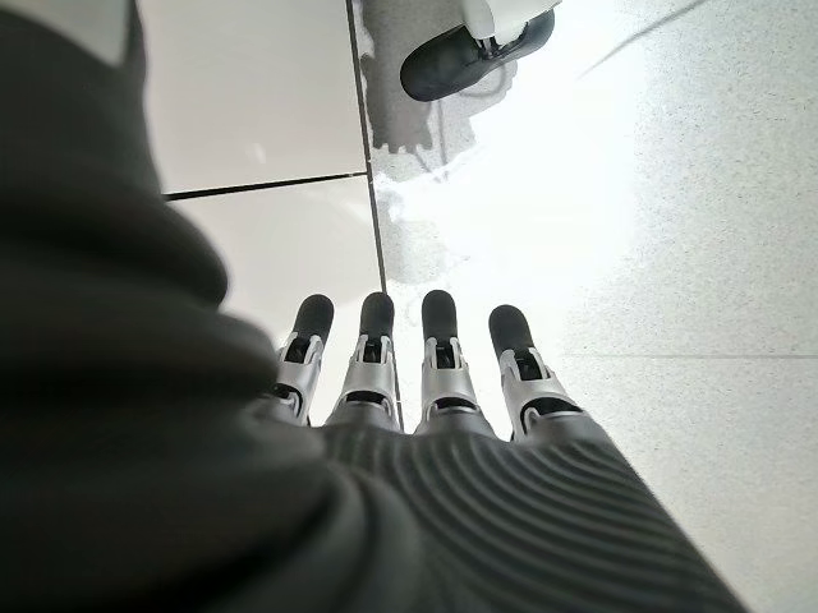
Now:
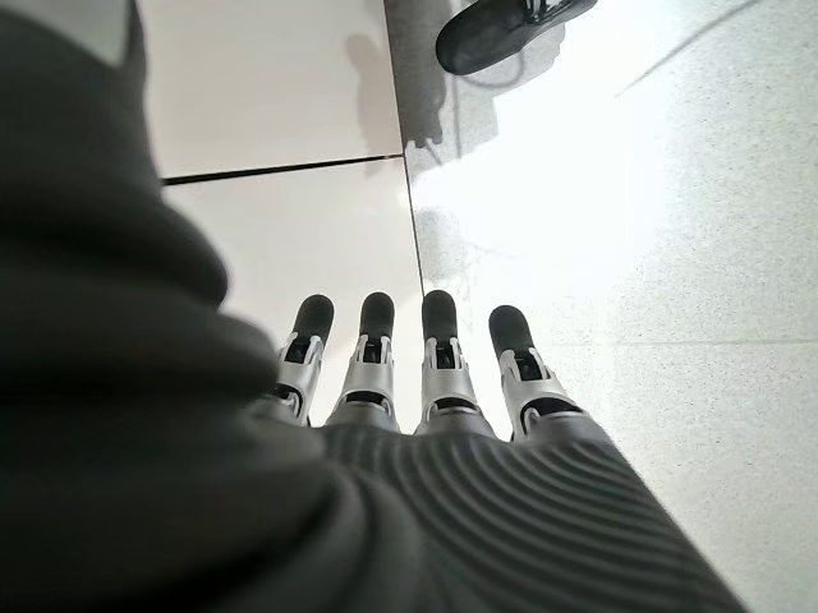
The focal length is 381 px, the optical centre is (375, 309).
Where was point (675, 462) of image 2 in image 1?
hidden
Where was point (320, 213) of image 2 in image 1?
[291, 227]
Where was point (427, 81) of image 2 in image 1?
[393, 104]
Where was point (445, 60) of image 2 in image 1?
[408, 87]
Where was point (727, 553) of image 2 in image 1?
hidden
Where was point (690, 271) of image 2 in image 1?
[629, 283]
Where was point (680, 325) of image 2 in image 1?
[622, 332]
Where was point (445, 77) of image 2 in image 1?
[409, 102]
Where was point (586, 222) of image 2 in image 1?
[537, 238]
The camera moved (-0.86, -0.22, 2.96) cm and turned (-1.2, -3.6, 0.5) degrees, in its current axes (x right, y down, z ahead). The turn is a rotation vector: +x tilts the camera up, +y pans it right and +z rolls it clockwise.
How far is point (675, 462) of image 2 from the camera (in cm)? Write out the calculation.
Match in image 1: hidden, so can't triangulate
Depth: about 54.5 cm
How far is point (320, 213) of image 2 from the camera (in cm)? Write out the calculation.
Match in image 1: (291, 227)
Lens distortion: small
Without the rotation = (291, 227) rotated by (1.2, 3.6, -0.5) degrees = (315, 220)
Parallax in y = 220 - 213 = 7 px, too small to triangulate
Depth: about 28.5 cm
